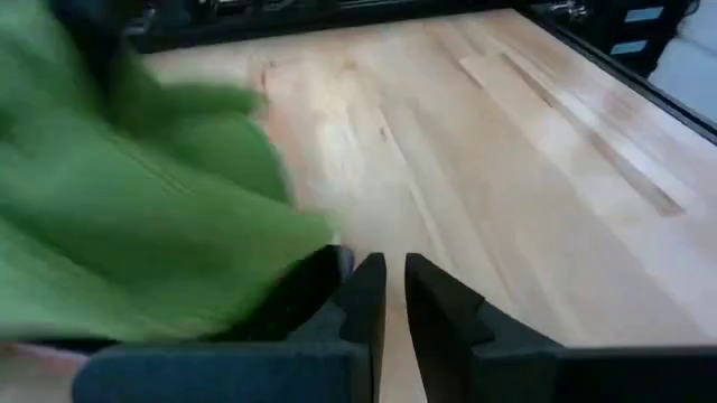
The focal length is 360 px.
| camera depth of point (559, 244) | 0.185 m |
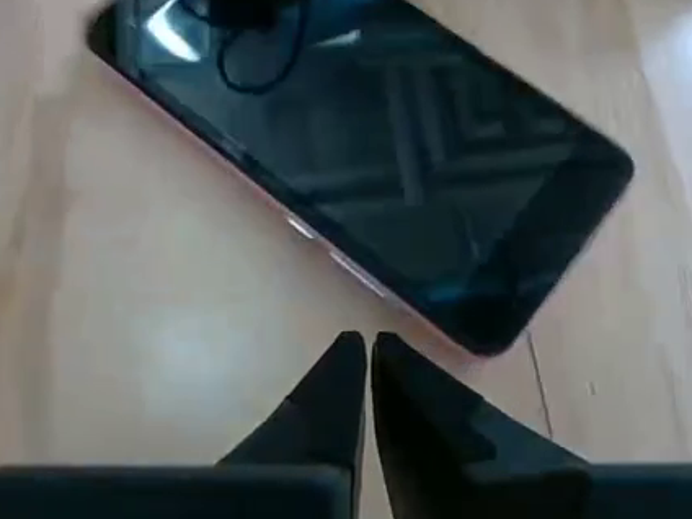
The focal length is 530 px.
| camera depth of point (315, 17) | 0.162 m |
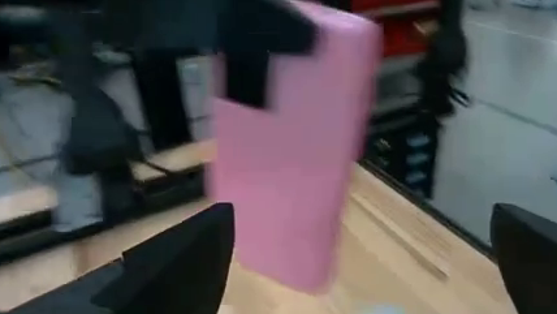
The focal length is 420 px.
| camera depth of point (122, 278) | 0.070 m |
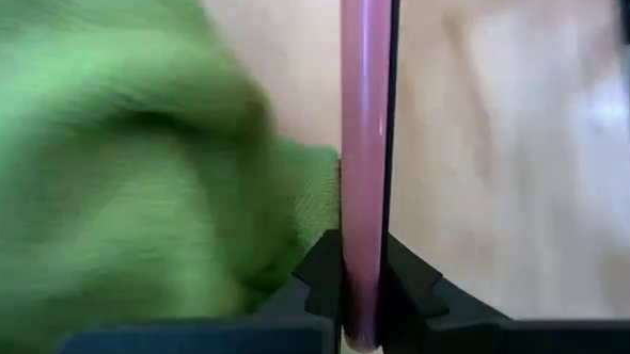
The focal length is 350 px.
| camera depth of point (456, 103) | 0.207 m |
